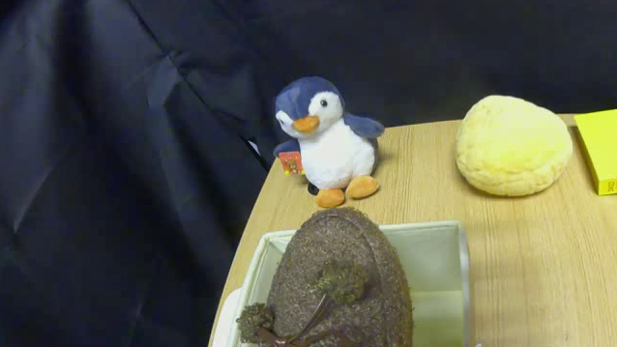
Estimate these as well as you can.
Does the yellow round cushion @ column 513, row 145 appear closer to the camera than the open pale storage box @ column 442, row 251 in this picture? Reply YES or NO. NO.
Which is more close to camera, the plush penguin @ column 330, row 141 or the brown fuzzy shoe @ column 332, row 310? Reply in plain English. The nearer one is the brown fuzzy shoe.
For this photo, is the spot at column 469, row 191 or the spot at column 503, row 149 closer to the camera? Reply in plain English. It's the spot at column 503, row 149.
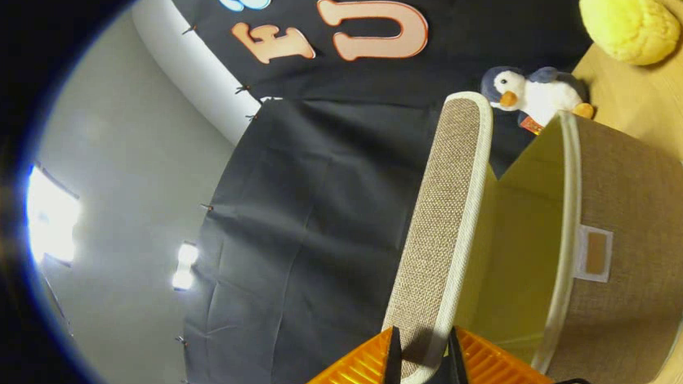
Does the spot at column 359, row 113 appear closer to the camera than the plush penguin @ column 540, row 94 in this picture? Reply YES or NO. NO.
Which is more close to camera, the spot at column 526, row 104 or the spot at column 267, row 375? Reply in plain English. The nearer one is the spot at column 526, row 104.
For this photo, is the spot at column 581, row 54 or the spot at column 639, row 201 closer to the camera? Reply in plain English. It's the spot at column 639, row 201.
